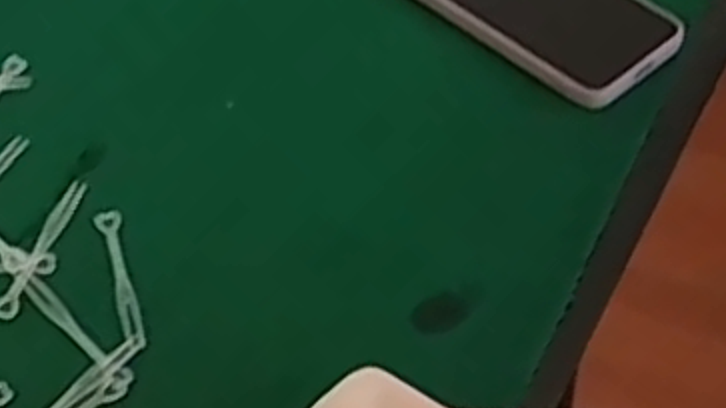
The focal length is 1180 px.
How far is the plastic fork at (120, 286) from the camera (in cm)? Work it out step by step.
Opposite edges: (108, 210), (131, 358)
True span: about 7.0 cm
Span in the image = sqrt((131 - 108)^2 + (358 - 210)^2) = 150 px
Depth = focal length * true span / span in the image = 1180 * 7.0 / 150 = 55.1 cm
